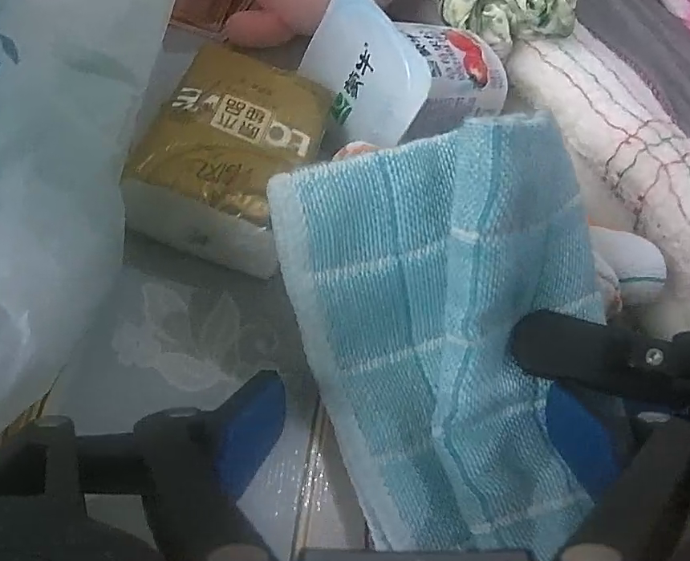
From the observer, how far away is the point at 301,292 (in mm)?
154

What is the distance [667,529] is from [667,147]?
7.92 inches

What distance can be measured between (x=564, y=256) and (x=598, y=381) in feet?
0.12

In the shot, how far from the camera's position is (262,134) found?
183 millimetres

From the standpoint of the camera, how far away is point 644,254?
0.670ft

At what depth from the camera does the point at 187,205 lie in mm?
166

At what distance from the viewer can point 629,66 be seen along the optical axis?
280mm

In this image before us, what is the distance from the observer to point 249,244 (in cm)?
17.4

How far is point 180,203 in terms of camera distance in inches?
6.56

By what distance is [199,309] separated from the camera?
0.18m

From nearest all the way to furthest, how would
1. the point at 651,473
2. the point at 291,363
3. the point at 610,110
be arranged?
the point at 651,473
the point at 291,363
the point at 610,110

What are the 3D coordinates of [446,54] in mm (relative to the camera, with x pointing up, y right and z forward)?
(82, 36, 205)

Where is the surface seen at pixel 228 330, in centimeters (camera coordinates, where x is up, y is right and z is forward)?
(-1.5, -3.5, 17.6)

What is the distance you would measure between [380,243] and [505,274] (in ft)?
0.11

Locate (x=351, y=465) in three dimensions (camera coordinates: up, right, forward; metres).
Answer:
(-0.049, 0.001, 0.154)

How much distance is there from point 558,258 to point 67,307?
125 millimetres

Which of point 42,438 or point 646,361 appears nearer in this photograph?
point 42,438

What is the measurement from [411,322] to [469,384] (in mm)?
22

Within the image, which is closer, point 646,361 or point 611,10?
point 646,361

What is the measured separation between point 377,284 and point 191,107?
3.29 inches

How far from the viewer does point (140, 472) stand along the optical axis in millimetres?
90

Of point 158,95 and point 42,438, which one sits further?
point 158,95

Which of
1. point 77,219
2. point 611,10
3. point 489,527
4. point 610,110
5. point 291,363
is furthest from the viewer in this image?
point 611,10
